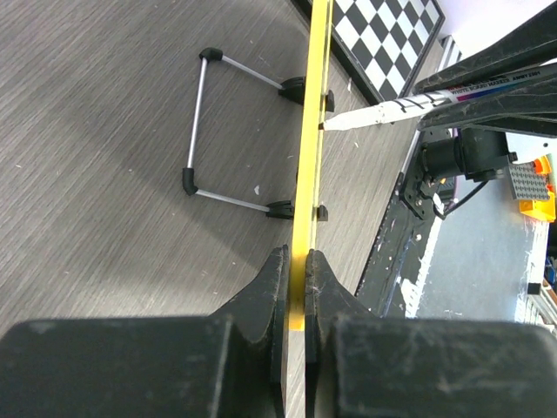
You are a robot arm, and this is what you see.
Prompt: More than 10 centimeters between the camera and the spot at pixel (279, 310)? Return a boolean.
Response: false

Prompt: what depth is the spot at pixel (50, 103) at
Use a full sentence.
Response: The estimated depth of the spot at pixel (50, 103) from the camera is 30.2 centimeters.

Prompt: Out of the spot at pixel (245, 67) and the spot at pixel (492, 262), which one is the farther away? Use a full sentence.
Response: From the camera's viewpoint, the farther of the spot at pixel (245, 67) and the spot at pixel (492, 262) is the spot at pixel (492, 262).

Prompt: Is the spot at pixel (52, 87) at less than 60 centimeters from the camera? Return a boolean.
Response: true

